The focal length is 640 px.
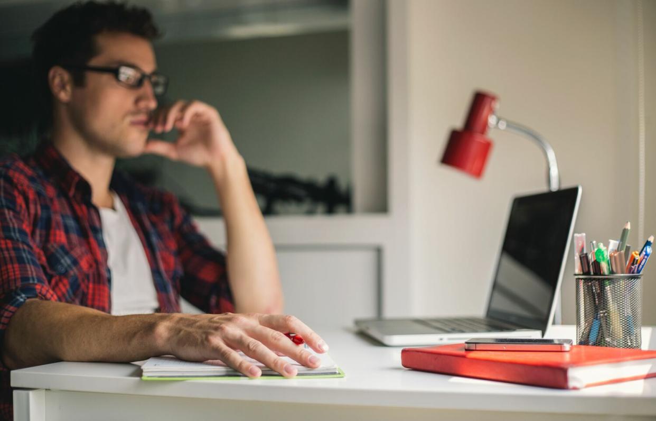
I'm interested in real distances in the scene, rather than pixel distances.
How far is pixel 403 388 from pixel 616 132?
1.36 metres

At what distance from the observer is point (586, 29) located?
5.88 ft

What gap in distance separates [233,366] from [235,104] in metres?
1.46

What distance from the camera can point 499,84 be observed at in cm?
185

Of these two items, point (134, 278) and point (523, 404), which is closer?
point (523, 404)

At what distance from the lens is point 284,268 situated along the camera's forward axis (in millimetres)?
1939

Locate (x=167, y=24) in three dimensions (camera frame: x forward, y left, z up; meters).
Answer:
(2.14, 0.54, 0.62)

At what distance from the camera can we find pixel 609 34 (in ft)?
5.78

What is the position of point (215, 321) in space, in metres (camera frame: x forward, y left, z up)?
(0.80, 0.14, -0.14)

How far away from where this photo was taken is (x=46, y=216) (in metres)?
1.34

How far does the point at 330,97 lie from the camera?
1984 millimetres

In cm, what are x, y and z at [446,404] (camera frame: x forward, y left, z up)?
(62, -11, -19)

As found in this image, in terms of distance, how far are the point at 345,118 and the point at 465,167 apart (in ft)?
1.89

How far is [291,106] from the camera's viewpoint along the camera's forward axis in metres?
2.02

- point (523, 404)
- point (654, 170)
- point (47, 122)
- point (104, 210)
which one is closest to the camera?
point (523, 404)

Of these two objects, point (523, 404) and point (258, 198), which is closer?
point (523, 404)

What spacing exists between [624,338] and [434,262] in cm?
106

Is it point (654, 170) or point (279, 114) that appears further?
point (279, 114)

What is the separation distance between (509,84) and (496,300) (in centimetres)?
76

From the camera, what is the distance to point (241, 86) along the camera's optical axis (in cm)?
207

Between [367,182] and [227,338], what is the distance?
4.14 ft

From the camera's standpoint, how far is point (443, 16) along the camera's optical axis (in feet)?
6.24

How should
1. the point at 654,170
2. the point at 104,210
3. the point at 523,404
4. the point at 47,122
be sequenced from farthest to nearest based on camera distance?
the point at 47,122 → the point at 104,210 → the point at 654,170 → the point at 523,404
